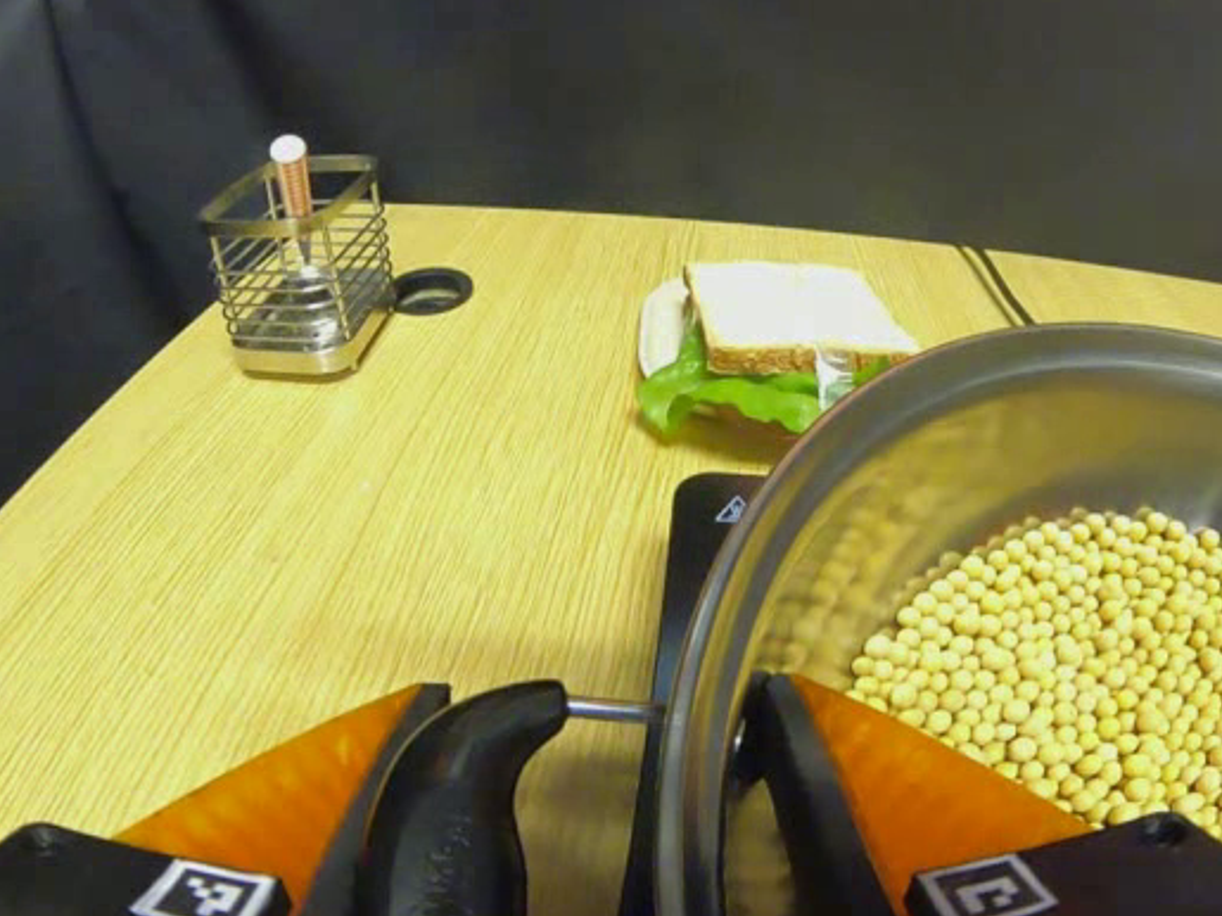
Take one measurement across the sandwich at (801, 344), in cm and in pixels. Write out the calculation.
True size ≈ 13.4 cm
Opposite edges: (642, 350), (914, 341)
Size in pixels = sqrt((914 - 642)^2 + (350 - 341)^2) = 272 px
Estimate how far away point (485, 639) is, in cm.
23.5
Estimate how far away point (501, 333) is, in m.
0.405
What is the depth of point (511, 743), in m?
0.114
